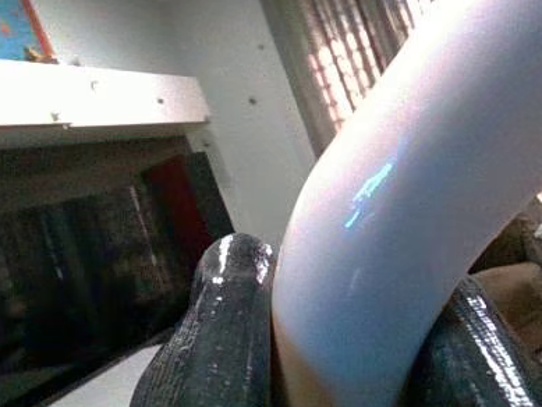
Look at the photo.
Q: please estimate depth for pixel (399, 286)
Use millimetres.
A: Roughly 64 millimetres.
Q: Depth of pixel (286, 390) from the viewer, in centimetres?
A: Roughly 7.3 centimetres.
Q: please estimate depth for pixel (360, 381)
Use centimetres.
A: Roughly 6.7 centimetres.
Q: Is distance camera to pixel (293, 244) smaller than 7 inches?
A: Yes.
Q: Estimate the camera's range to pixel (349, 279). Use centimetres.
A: Roughly 6.5 centimetres.
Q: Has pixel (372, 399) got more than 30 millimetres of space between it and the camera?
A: Yes.
